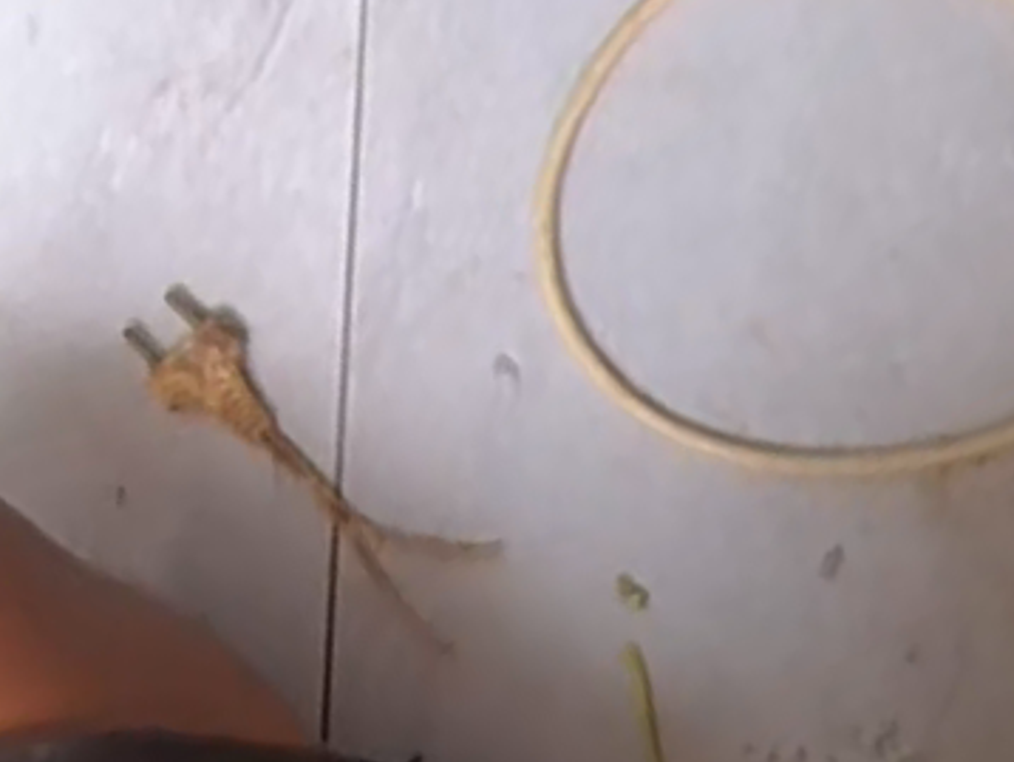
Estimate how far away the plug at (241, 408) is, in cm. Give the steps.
Edge pixels: (167, 290), (476, 559)
Real span ≈ 13.3 cm
Span in pixels = √((476 − 167)² + (559 − 290)²) = 410 px
Focal length ≈ 1630 px
Distance from the camera = focal length × real span ÷ span in pixels = 1630 × 13.3 ÷ 410 = 52.9 cm
